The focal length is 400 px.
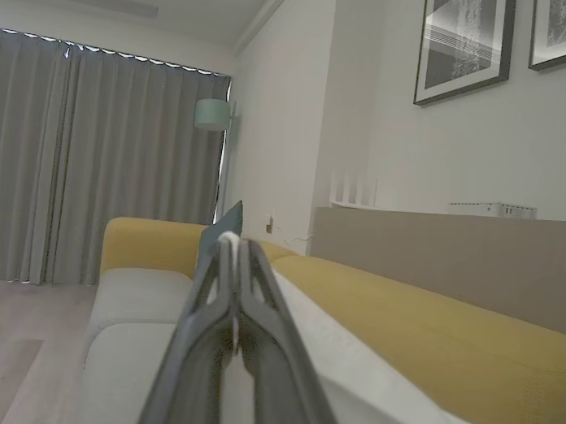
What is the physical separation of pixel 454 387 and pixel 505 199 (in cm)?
83.3

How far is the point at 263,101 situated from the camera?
2810 mm

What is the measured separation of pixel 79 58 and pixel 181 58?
89.0cm

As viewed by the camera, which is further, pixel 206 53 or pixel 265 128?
pixel 206 53

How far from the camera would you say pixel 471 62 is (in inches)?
58.54

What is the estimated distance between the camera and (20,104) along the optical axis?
3054 millimetres

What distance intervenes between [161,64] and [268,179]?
1.817 metres

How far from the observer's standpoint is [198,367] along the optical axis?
0.067 meters

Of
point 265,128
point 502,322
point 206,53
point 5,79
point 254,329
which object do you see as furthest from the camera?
point 206,53

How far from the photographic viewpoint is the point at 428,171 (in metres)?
1.661

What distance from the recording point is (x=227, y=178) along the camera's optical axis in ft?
11.351

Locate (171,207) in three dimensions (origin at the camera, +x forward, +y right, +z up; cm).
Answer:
(356.7, -101.9, 4.0)

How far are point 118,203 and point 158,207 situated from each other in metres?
0.352

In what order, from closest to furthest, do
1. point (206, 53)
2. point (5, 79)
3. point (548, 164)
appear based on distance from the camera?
point (548, 164), point (5, 79), point (206, 53)

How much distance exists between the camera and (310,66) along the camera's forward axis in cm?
214.5

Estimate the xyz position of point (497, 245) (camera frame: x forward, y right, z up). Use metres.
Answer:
(1.030, 0.519, -0.083)

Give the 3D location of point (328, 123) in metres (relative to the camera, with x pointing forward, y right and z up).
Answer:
(1.955, 0.215, 0.426)

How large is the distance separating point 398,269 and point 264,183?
53.94 inches

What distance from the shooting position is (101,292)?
1.915 meters

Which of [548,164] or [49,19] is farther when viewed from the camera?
[49,19]

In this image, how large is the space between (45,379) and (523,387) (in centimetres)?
170.3

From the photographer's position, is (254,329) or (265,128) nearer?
(254,329)

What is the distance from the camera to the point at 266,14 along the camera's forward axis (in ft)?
9.494
